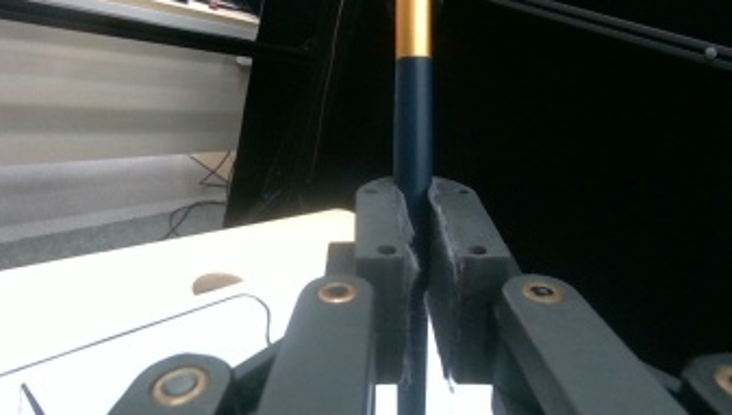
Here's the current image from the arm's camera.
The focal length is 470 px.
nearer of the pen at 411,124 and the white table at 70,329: the pen
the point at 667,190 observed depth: 0.94 m
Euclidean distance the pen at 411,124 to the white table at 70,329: 0.30 m
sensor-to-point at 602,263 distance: 1.02 m
